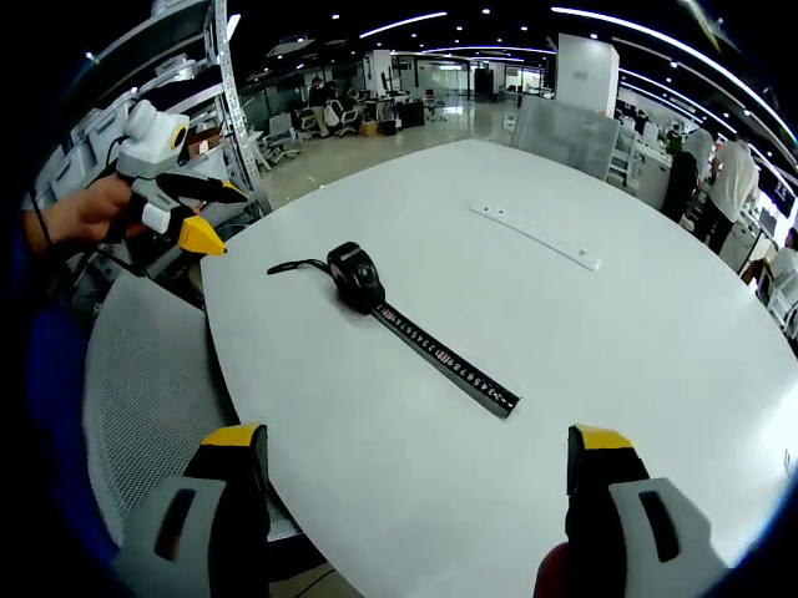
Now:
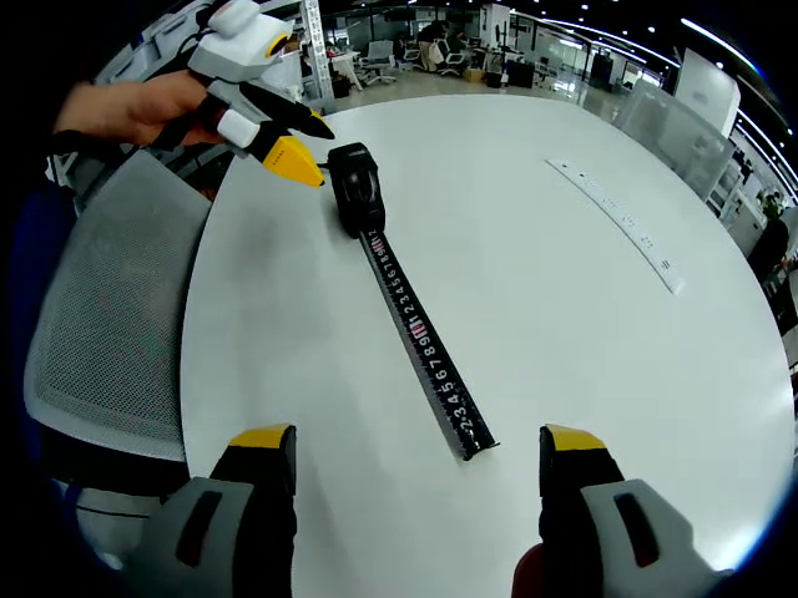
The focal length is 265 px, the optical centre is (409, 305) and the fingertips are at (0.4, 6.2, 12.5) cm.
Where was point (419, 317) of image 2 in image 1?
[441, 349]
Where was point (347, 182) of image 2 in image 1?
[358, 275]
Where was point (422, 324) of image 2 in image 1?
[444, 353]
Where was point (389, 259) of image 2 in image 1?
[402, 321]
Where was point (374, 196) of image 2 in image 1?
[376, 280]
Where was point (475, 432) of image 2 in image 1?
[505, 398]
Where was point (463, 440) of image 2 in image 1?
[501, 405]
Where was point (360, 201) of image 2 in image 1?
[369, 287]
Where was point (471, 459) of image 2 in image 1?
[510, 414]
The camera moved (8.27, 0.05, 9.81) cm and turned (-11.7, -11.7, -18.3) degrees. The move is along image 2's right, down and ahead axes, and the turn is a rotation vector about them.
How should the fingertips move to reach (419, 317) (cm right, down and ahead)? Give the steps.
In image 1: (441, 349)
Lens distortion: small
With the camera's turn undone = (441, 349) rotated by (11.7, 11.7, 18.3) degrees = (489, 313)
Shift in x = 489 - 419 = 70 px
Pixels from centre = 489 - 409 = 80 px
Depth = (focal length × move right - pixels from centre × move ahead) / shift = (265 × 8.27 - 80 × 9.81) / 70 = (2191.55 - 784.8) / 70 = 1406.75 / 70 = 20.1 cm
Right of the camera = (x - centre x) × depth / focal length = (419 - 409) × 20.1 / 265 = 0.8 cm
Down from the camera = (y - centre y) × depth / focal length = (317 - 305) × 20.1 / 265 = 0.9 cm
From the fingertips = (right, down, depth) - fingertips = (0.8, 0.9, 20.1) - (0.4, 6.2, 12.5) = (0.4, -5.3, 7.6) cm
Between the fingers? no
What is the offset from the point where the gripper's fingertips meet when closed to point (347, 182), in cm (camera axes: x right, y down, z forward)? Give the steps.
In image 1: (358, 275)
Lens distortion: small
With the camera's turn undone = (358, 275) rotated by (11.7, 11.7, 18.3) degrees = (432, 213)
Shift in x = 432 - 347 = 85 px
Pixels from centre = 432 - 409 = 23 px
Depth = (focal length × move right - pixels from centre × move ahead) / shift = (265 × 8.27 - 23 × 9.81) / 85 = (2191.55 - 225.63) / 85 = 1965.92 / 85 = 23.1 cm
Right of the camera ≈ -6.0 cm
Down from the camera ≈ -11.9 cm
From the fingertips = (right, down, depth) - fingertips = (-6.0, -11.9, 23.1) - (0.4, 6.2, 12.5) = (-6.4, -18.1, 10.6) cm
Between the fingers? no
